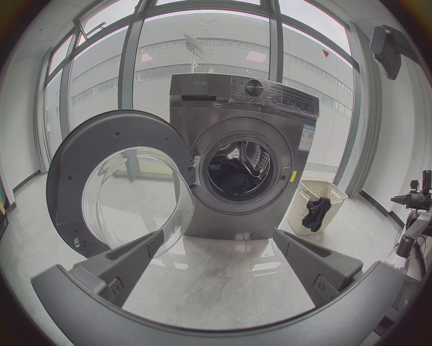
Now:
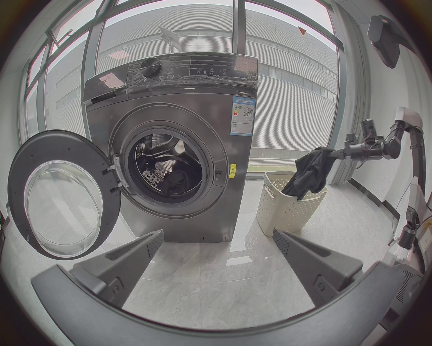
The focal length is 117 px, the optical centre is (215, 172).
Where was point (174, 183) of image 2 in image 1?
[237, 184]
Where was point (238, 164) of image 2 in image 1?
[297, 171]
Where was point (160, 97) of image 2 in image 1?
[256, 113]
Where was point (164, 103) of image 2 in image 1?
[258, 119]
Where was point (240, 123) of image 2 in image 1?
[305, 142]
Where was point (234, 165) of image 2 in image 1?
[295, 171]
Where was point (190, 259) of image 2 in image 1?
[238, 255]
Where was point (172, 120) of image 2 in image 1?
[261, 133]
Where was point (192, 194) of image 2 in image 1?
[256, 194]
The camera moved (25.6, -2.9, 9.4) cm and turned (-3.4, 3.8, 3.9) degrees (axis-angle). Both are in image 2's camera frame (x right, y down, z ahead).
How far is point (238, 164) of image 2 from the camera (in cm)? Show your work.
In image 1: (297, 171)
Lens distortion: too large to triangulate
Estimated depth ≈ 38.0 cm
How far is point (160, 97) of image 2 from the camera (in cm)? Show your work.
In image 1: (256, 113)
Lens distortion: too large to triangulate
Estimated depth ≈ 26.8 cm
